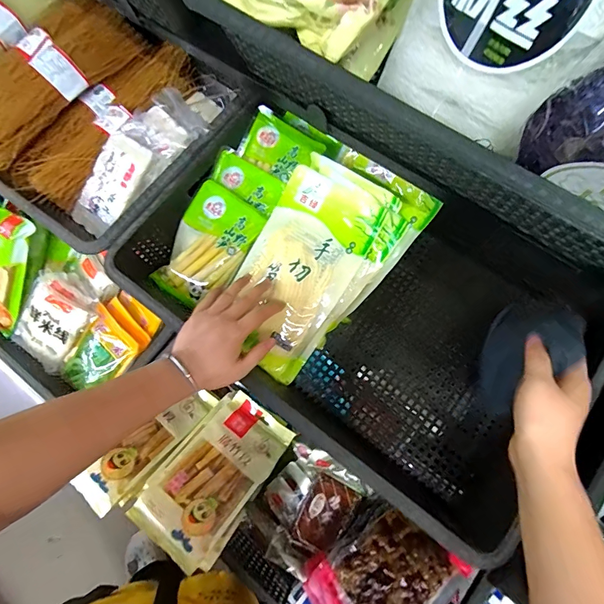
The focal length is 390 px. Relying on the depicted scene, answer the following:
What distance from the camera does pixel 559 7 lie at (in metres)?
0.241

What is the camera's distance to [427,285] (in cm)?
58.0

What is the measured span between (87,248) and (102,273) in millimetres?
231

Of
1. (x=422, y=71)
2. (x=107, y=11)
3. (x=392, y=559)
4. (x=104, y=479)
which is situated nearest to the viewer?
(x=422, y=71)

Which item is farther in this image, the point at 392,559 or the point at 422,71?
the point at 392,559

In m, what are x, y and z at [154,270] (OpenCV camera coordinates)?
(-0.219, -0.046, 0.571)

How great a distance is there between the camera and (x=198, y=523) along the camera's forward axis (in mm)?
521

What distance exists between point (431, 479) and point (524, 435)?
208 mm

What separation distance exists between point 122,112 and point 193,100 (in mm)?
119

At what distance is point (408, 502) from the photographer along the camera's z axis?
0.412m

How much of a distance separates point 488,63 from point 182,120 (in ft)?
1.431

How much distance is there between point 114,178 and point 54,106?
0.149 m

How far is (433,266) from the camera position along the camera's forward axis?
1.923 feet

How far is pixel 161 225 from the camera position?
0.554 metres

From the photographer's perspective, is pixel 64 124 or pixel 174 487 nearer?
pixel 174 487

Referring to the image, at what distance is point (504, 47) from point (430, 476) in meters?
0.460

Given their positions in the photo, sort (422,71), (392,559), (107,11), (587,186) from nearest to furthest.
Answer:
(587,186), (422,71), (392,559), (107,11)

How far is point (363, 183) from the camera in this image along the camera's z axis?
505mm

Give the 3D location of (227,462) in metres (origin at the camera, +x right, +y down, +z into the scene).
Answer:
(-0.112, 0.239, 0.575)

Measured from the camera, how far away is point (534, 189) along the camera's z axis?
26.4cm

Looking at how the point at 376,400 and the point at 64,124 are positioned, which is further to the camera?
the point at 64,124

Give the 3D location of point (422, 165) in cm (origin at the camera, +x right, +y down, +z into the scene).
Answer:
(11.5, -13.1, 36.8)

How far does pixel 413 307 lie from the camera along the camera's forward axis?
0.570 m
